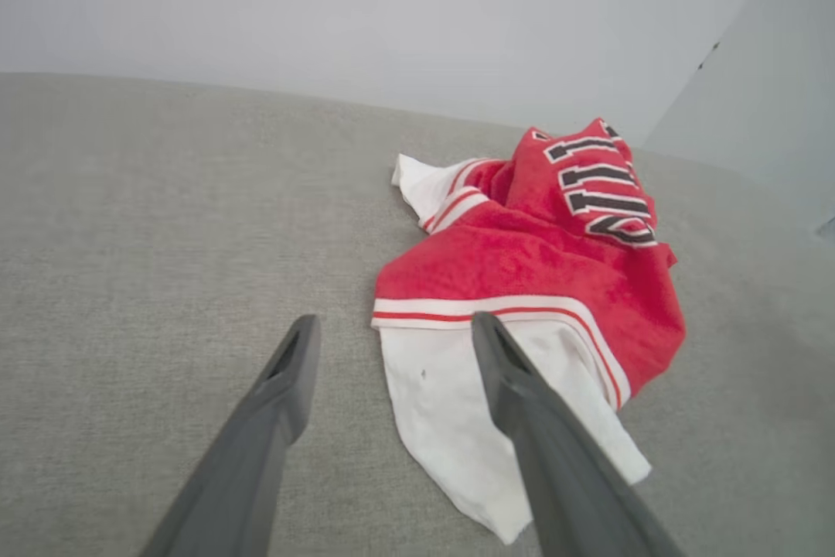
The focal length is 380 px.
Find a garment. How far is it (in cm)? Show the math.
Pixel: (543, 254)
Endpoints: (384, 363), (677, 304)
Size in the image = √((677 − 384)² + (363 − 304)²) = 299 px
Real size ≈ 15.3 cm
Depth = focal length × real size ÷ size in the image = 380 × 15.3 ÷ 299 = 19.4 cm
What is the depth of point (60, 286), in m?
0.200
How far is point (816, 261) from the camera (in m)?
0.353
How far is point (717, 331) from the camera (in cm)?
26.4
